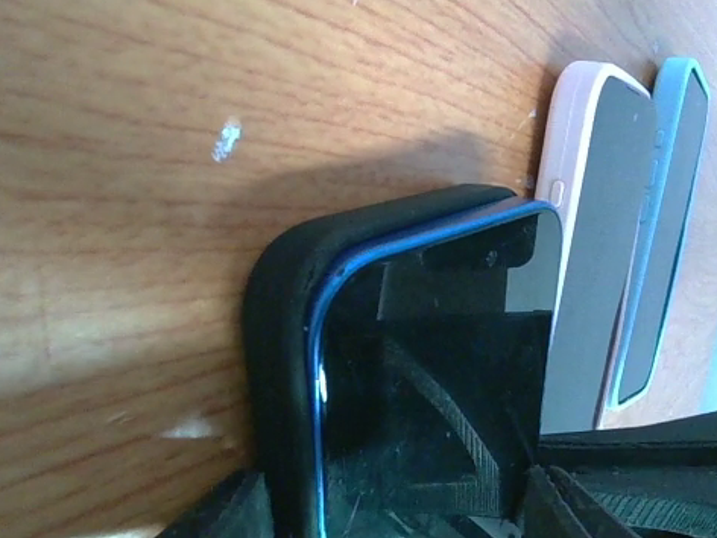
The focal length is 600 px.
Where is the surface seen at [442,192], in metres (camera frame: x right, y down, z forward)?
(0.017, -0.015, 0.118)

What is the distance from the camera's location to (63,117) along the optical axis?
0.06 metres

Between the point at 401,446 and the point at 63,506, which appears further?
the point at 401,446

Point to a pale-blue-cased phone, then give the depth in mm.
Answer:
(670, 212), 257 mm

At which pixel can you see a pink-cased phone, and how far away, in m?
(599, 225), 0.173 m

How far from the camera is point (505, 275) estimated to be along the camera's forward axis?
0.11 m

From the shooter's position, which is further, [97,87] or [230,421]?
[230,421]

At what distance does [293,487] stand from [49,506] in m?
0.03

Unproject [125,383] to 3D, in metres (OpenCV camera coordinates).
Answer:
(-0.029, 0.014, 0.075)

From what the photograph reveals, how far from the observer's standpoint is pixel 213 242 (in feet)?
0.27

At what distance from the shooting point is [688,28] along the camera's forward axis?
0.28 m

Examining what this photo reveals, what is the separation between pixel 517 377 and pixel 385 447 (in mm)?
37

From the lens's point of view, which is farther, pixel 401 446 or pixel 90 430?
pixel 401 446

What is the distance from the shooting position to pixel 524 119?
15.2cm

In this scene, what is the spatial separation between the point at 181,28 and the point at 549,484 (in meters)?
0.08

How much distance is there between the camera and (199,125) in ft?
0.25

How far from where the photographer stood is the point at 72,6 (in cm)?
6.3

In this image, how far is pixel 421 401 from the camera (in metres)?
0.10

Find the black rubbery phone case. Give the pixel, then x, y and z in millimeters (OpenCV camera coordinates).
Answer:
(274, 362), at (-12, 13, 84)
